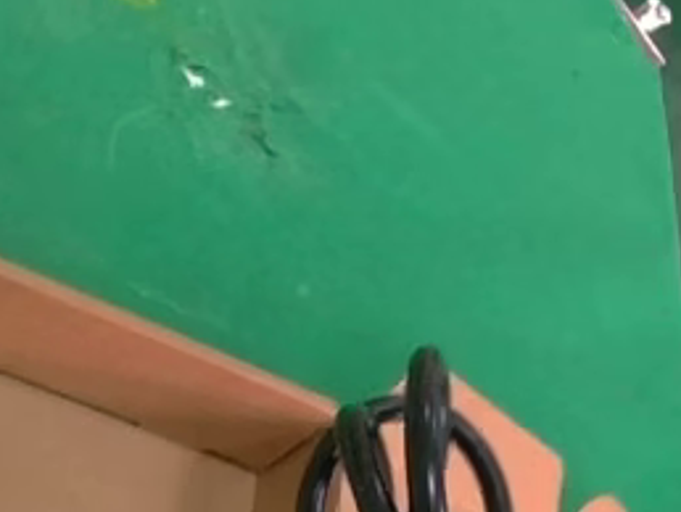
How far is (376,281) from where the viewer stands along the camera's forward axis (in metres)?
0.527

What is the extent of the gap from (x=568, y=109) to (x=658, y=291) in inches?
5.60

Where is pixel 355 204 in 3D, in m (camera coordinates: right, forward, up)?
(0.008, 0.543, 0.026)

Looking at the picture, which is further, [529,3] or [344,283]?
[529,3]

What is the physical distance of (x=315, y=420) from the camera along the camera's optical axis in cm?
39.9

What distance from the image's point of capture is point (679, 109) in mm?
2752

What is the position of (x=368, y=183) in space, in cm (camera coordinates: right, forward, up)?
(1.5, 55.7, 3.8)

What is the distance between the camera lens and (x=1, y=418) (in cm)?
37.0

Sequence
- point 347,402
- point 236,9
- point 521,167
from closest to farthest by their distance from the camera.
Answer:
point 347,402 → point 236,9 → point 521,167

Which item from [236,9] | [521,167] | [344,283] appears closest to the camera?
[344,283]

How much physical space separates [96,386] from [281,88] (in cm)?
22.1

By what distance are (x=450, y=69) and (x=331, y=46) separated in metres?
0.100

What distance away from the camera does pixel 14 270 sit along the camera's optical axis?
1.113 ft

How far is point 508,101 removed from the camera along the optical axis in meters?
0.682

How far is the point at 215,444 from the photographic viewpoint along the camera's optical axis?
41.1 cm

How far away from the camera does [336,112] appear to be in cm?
56.7

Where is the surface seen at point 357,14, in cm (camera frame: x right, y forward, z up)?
(1.0, 61.9, 14.2)

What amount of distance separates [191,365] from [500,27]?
1.408ft

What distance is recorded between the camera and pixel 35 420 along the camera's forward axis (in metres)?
0.378

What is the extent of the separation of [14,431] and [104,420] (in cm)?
3.6

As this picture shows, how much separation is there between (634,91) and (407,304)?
37.0 cm

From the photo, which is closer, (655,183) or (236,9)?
(236,9)

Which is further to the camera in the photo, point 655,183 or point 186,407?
point 655,183
